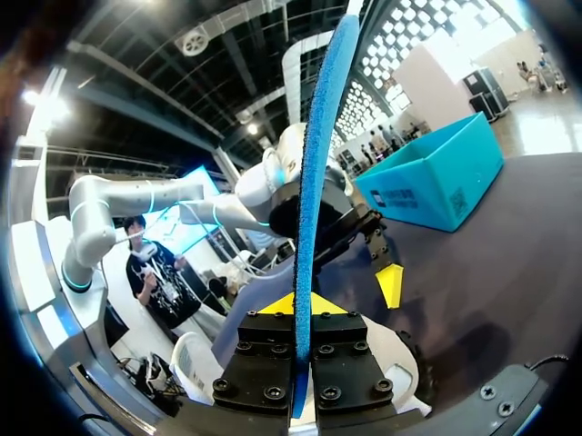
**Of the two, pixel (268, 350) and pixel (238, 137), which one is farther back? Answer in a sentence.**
I'd go with pixel (238, 137).

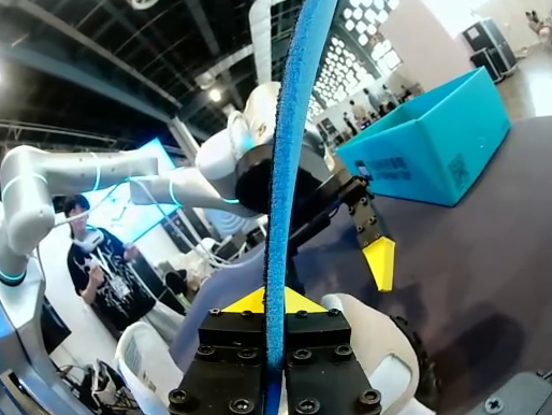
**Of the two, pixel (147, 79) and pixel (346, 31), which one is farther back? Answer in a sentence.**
I'd go with pixel (346, 31).

